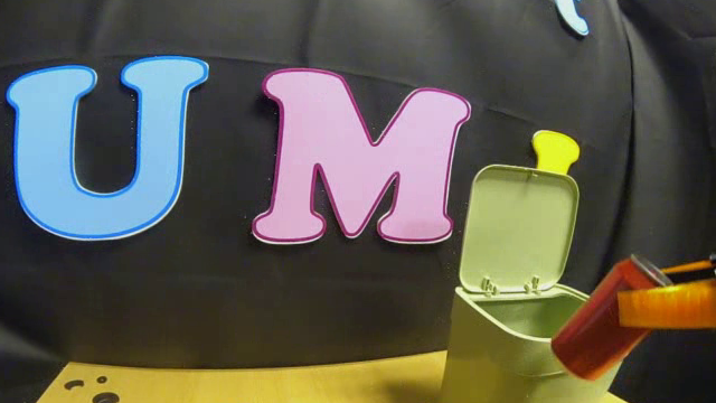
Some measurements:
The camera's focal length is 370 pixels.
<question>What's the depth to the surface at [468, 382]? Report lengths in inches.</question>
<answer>The surface at [468, 382] sits about 15 in away.</answer>
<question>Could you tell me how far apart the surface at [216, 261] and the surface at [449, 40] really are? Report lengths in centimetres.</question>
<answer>Just about 58 cm.</answer>
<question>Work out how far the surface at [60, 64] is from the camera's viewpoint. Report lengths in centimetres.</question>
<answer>Roughly 36 cm.</answer>
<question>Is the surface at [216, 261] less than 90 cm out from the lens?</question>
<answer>Yes</answer>
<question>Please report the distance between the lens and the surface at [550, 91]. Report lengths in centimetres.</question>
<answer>Roughly 66 cm from the viewpoint.</answer>
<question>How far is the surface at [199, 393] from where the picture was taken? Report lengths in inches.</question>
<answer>It's about 20 in away.</answer>
